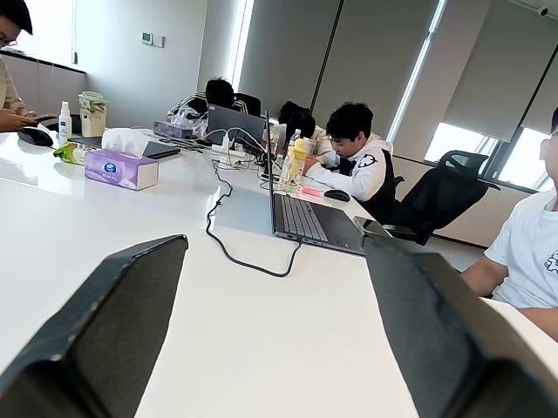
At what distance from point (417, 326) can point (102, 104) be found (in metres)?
1.227

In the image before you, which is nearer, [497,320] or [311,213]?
[497,320]

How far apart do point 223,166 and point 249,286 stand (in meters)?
0.839

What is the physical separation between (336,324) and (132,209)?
0.432 meters

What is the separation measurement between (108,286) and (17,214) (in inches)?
19.18

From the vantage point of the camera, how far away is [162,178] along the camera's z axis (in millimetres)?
763

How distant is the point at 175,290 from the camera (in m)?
0.094

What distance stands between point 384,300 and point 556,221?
100.9cm

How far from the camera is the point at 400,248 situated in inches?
3.12

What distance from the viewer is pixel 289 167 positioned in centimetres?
100.5

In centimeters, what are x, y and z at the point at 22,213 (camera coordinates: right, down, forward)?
(-39.1, -1.7, 40.2)

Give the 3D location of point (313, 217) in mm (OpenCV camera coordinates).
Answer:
(100, -21, 740)

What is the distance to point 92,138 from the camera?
951mm

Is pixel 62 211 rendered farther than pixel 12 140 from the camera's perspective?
No

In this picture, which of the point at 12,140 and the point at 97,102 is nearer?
the point at 12,140

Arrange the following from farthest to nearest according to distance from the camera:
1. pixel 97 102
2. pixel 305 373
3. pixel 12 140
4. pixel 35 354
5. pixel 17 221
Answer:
pixel 97 102, pixel 12 140, pixel 17 221, pixel 305 373, pixel 35 354

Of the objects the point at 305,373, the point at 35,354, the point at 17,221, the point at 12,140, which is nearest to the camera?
the point at 35,354

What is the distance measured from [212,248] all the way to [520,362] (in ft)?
1.430

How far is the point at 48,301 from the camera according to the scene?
26.9 cm

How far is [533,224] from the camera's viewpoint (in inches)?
31.52

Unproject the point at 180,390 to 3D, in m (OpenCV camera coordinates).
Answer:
(-0.081, 0.139, 0.222)

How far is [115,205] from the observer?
51.7 centimetres

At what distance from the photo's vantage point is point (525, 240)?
32.06 inches
